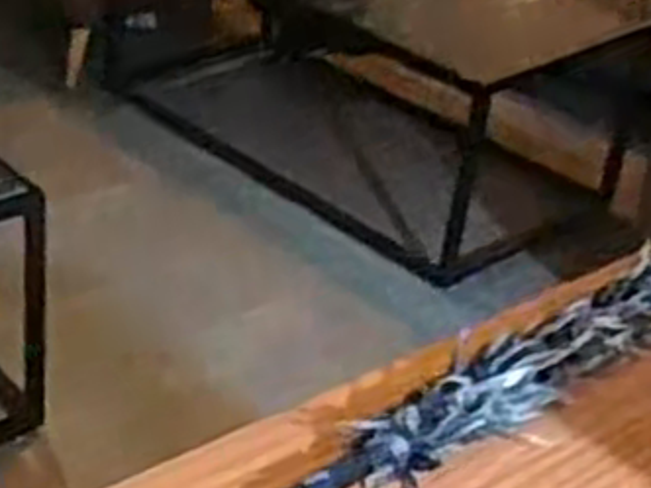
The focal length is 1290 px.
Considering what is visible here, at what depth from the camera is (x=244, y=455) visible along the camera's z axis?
3.005 ft

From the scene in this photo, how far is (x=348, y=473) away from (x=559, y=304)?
0.245 metres

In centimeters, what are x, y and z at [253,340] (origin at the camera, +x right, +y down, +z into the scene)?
(-15.0, 19.9, 268.9)

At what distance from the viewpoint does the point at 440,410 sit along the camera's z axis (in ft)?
3.019

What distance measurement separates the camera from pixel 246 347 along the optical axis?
2698mm

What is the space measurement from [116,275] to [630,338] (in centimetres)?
184.4

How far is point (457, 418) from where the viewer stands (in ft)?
3.034

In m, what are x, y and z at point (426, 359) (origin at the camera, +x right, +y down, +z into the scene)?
(0.072, 0.085, 0.968)

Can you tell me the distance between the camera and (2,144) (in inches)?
111.81

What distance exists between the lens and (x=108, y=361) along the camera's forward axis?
270.1 cm

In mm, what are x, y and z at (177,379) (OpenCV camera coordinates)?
(-306, 279, 2658)

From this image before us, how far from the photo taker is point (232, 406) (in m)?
2.647

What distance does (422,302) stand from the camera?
266.6cm

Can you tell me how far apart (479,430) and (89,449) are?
1.831 metres

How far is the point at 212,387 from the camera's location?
267.4 cm
